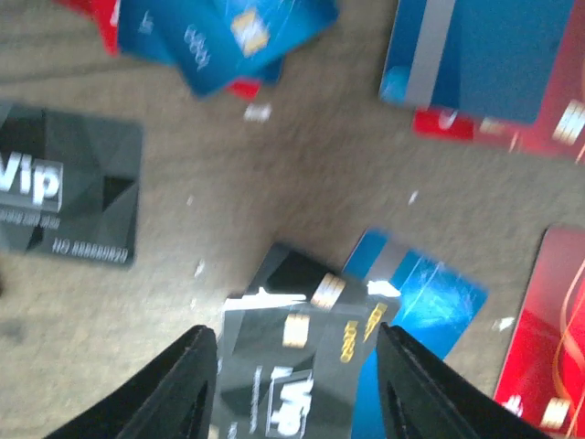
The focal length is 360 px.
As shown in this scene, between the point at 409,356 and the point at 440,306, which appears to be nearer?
the point at 409,356

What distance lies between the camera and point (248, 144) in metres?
0.123

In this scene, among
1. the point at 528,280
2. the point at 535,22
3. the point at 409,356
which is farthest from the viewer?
the point at 528,280

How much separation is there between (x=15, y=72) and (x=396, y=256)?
0.146 m

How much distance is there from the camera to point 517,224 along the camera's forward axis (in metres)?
0.128

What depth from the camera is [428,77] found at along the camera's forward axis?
0.380 feet

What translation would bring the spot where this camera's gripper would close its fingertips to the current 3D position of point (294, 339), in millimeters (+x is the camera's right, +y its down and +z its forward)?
(0, 12, 42)

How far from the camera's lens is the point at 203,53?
0.115 meters

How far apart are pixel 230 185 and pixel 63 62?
0.069 metres

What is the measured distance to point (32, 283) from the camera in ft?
0.439

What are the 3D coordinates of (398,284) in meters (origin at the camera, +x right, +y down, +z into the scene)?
(0.040, 0.024, 0.133)

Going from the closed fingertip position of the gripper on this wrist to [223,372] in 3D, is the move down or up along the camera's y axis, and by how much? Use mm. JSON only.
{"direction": "down", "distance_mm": 26}

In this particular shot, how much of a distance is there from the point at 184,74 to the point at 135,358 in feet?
0.355

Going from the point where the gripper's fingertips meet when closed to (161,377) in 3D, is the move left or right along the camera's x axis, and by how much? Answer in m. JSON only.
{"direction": "left", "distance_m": 0.026}

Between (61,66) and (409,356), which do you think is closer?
(409,356)

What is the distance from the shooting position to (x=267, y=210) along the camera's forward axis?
128 mm

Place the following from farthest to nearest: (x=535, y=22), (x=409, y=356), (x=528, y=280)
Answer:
(x=528, y=280) > (x=535, y=22) > (x=409, y=356)

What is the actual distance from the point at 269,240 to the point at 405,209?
0.165ft

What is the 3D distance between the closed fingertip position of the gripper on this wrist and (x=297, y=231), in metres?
0.045

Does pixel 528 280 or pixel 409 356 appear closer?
pixel 409 356

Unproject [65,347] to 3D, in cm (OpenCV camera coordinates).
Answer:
(-8.9, 5.1, 13.9)

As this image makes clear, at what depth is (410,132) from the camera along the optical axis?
122mm

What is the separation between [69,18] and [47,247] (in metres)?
0.079

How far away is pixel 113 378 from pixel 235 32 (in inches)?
5.42

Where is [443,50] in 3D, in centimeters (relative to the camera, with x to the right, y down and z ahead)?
(4.9, -5.4, 11.4)

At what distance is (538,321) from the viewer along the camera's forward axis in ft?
0.445

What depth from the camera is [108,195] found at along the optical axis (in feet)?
0.416
